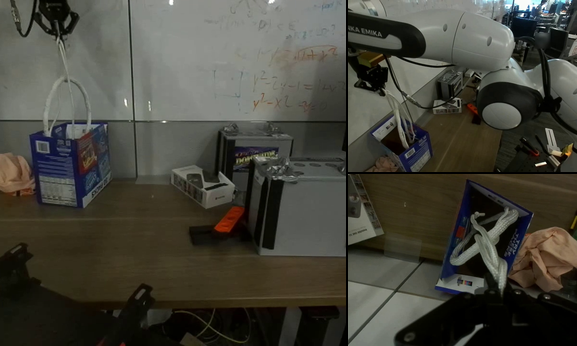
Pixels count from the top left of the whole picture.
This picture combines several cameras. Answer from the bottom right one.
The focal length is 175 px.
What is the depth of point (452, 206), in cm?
61.6
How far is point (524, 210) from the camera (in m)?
0.390
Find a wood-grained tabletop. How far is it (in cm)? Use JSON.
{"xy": [412, 195], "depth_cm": 60.7}
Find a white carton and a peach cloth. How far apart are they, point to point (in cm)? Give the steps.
White carton: at (351, 212), depth ≈ 57.0 cm
Peach cloth: at (548, 257), depth ≈ 55.7 cm
Gap across the image ≈ 65.1 cm
Depth gap = 57.0 − 55.7 = 1.3 cm
Distance = √(gap across the image² + depth gap²) = √(65.1² + 1.3²) = 65.1 cm
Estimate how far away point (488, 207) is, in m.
0.485
